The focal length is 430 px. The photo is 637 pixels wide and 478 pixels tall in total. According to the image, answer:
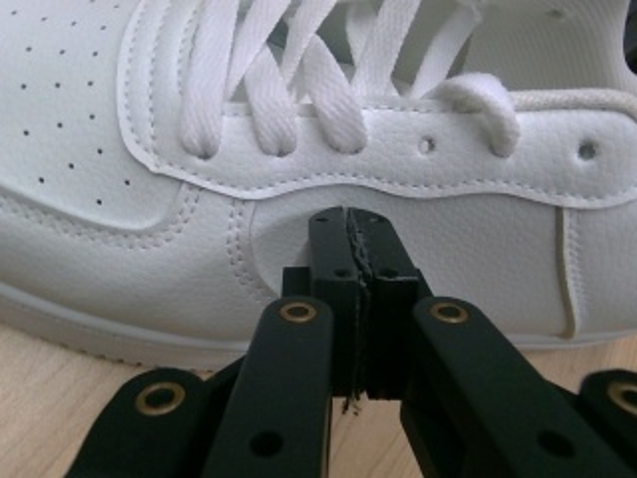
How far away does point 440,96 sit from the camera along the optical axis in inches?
3.96

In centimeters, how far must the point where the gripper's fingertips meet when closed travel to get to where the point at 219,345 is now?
4.1

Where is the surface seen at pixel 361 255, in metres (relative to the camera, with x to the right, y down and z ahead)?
(0.009, 0.003, 0.088)

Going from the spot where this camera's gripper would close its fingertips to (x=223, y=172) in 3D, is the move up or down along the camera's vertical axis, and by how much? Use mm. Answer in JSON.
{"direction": "up", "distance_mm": 22}

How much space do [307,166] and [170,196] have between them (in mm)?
33

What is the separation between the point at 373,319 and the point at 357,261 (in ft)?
0.040

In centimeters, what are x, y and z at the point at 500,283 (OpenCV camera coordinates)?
(5.1, 1.3, 12.4)

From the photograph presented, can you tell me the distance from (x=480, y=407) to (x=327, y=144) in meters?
0.066

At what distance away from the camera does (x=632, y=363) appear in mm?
197

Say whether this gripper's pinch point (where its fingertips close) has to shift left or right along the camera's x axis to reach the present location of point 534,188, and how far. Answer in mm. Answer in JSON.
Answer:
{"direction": "right", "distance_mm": 46}

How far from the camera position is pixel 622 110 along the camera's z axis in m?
0.100

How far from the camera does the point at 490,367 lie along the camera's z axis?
0.061m

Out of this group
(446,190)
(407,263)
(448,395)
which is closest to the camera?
(448,395)

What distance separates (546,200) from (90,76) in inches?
4.82

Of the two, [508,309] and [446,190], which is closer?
[446,190]

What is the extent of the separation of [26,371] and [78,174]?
6.3cm

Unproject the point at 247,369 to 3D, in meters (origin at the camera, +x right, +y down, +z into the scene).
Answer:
(-0.010, 0.018, 0.060)

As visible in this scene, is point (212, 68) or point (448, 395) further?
point (212, 68)

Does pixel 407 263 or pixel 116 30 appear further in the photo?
pixel 116 30

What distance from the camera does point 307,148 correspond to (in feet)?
0.330

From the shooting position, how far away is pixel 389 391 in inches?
3.33

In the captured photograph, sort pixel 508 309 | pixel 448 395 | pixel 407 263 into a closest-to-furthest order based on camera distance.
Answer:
pixel 448 395, pixel 407 263, pixel 508 309

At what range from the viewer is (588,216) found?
11.0 cm

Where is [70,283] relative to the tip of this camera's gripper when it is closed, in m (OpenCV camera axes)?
(-0.074, 0.006, 0.003)

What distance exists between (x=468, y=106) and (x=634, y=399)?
6.6 cm

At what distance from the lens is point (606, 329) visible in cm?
15.2

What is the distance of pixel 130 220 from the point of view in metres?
0.114
